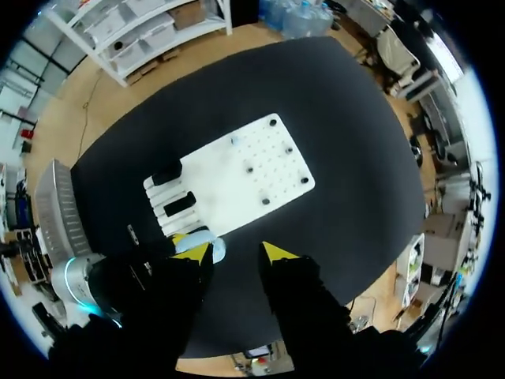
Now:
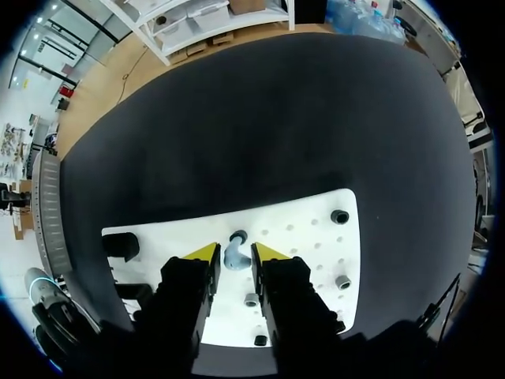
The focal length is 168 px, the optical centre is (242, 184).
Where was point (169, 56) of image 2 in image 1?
[125, 78]
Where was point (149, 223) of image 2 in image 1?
[184, 157]
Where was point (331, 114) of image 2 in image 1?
[260, 89]
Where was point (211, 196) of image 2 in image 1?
[218, 131]
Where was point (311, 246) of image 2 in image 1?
[266, 138]
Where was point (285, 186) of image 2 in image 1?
[248, 119]
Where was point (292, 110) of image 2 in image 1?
[243, 91]
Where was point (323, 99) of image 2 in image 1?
[256, 84]
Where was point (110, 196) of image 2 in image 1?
[148, 157]
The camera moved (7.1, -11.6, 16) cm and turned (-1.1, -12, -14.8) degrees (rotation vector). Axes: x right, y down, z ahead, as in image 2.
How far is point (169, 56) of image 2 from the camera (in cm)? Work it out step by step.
Match in image 1: (125, 78)
Lens distortion: too large to triangulate
Estimated depth ≈ 106.5 cm
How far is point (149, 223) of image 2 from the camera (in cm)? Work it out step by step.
Match in image 1: (184, 157)
Lens distortion: too large to triangulate
Estimated depth ≈ 15.4 cm
